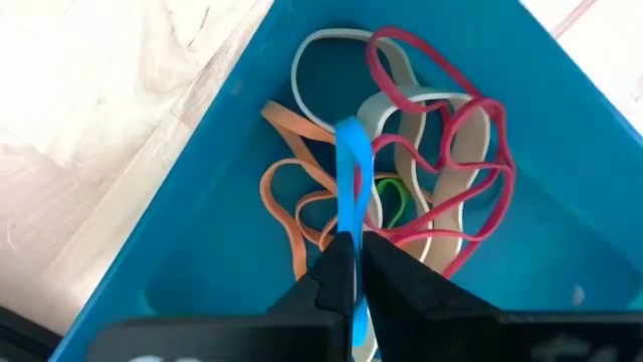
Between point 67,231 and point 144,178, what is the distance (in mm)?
44

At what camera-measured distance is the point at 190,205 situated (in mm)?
144

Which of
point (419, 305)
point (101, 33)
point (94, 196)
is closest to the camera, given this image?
point (419, 305)

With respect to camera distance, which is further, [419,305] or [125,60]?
[125,60]

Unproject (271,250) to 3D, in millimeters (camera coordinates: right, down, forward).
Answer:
(-25, 32, 158)

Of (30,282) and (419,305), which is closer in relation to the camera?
(419,305)

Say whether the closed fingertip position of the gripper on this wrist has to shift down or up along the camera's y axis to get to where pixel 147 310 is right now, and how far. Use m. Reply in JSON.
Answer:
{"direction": "down", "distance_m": 0.044}

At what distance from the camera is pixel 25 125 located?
0.13m

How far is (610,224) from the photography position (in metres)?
0.16

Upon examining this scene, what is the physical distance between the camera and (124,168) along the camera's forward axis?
137 mm

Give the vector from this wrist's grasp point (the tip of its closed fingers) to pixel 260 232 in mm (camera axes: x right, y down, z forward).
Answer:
(-40, 4, 44)

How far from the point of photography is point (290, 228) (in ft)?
0.49

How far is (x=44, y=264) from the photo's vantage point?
148 millimetres

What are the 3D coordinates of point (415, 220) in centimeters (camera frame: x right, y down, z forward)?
(4.0, 1.6, 14.3)

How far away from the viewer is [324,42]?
0.13m

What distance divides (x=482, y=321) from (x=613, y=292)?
0.712 ft

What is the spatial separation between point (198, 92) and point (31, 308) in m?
0.14

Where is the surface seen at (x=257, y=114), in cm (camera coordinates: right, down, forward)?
(-2.7, -2.9, 13.3)

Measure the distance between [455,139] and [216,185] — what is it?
0.345 feet

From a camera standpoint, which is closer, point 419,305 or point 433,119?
point 419,305

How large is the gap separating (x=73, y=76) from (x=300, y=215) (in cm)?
10.5

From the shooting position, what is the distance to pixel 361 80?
134 millimetres

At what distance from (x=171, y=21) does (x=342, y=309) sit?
0.12 meters

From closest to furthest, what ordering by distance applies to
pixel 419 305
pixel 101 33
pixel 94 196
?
pixel 419 305, pixel 101 33, pixel 94 196

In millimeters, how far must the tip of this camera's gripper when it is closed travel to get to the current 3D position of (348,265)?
31

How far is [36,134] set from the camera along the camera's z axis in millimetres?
128

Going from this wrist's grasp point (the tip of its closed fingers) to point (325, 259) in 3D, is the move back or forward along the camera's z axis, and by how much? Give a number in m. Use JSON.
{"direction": "back", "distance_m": 0.027}
